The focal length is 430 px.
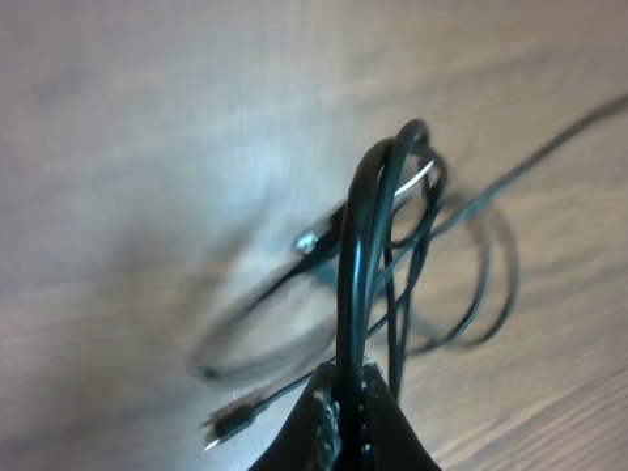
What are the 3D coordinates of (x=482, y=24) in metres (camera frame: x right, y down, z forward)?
(0.131, -0.165, 0.320)

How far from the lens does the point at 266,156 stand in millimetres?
278

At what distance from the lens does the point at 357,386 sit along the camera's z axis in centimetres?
8.3

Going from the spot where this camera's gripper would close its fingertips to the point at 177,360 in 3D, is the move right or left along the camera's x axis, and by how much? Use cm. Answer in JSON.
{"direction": "left", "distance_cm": 8.9}

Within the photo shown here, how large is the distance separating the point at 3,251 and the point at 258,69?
0.178 m

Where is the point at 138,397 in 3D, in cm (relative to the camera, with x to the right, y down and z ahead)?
(-10.2, 9.4, 25.7)

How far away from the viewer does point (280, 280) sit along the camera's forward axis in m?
0.278

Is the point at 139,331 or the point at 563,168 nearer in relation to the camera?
the point at 139,331

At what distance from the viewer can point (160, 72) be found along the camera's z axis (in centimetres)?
26.5

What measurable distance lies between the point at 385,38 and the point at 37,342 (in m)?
0.289

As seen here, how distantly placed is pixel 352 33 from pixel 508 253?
0.200m

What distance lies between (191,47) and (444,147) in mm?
183

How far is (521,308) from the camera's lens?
0.321 m

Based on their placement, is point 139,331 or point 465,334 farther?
point 465,334

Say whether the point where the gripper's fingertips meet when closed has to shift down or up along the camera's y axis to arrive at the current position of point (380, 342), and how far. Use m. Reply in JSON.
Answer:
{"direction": "down", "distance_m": 0.040}

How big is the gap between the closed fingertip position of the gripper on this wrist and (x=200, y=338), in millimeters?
189

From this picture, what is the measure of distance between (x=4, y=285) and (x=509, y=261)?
0.327 metres

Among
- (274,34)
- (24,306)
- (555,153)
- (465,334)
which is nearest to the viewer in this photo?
(24,306)

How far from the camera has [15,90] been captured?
0.811 feet

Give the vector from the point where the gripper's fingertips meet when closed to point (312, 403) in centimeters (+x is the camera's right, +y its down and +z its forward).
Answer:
(-0.9, -0.5, -2.2)

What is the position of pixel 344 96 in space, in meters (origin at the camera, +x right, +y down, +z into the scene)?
(0.022, -0.096, 0.292)

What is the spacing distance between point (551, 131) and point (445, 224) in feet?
0.420

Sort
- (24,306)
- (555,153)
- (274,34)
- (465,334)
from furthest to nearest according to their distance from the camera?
1. (555,153)
2. (465,334)
3. (274,34)
4. (24,306)

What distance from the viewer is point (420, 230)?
30.2 centimetres

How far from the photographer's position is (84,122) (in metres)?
0.255

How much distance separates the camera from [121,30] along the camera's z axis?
260mm

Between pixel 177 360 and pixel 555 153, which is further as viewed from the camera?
pixel 555 153
